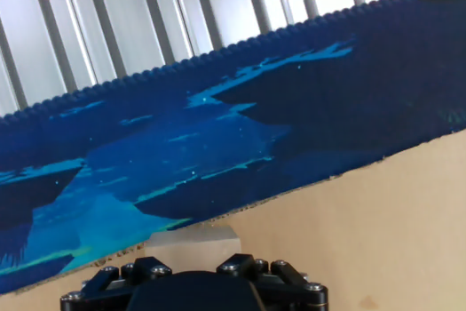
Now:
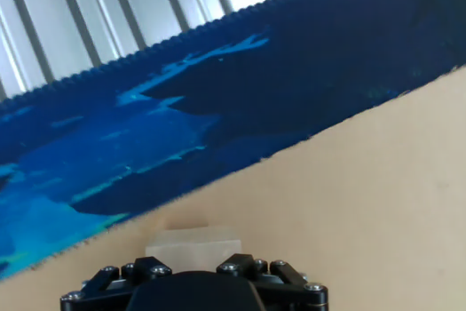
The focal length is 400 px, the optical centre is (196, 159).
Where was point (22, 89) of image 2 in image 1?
[92, 82]
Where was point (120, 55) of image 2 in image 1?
[194, 54]
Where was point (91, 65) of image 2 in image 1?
[164, 62]
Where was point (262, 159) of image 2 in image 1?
[332, 177]
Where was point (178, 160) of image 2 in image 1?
[244, 169]
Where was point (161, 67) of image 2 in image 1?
[235, 71]
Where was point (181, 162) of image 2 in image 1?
[247, 171]
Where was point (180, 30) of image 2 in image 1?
[259, 32]
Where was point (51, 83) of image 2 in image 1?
[121, 77]
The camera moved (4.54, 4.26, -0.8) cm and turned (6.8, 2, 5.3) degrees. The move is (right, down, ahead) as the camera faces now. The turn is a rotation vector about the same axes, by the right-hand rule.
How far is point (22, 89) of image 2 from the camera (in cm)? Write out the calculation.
In image 1: (92, 82)
Lens distortion: small
Without the rotation = (92, 82) rotated by (-6.8, -2, -5.3) degrees = (74, 140)
Disparity in x = 74 - 22 = 52 px
Pixels from centre = 74 - 196 = -122 px
Depth = (focal length * move right - pixels from centre * move ahead) / disparity = (400 * 4.54 - (-122) * (-0.8)) / 52 = (1816 - 97.6) / 52 = 1718.4 / 52 = 33.0 cm
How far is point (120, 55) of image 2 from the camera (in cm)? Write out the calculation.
In image 1: (194, 54)
Lens distortion: small
Without the rotation = (194, 54) rotated by (-6.8, -2, -5.3) degrees = (173, 105)
Disparity in x = 173 - 120 = 53 px
Pixels from centre = 173 - 196 = -23 px
Depth = (focal length * move right - pixels from centre * move ahead) / disparity = (400 * 4.54 - (-23) * (-0.8)) / 53 = (1816 - 18.4) / 53 = 1797.6 / 53 = 33.9 cm
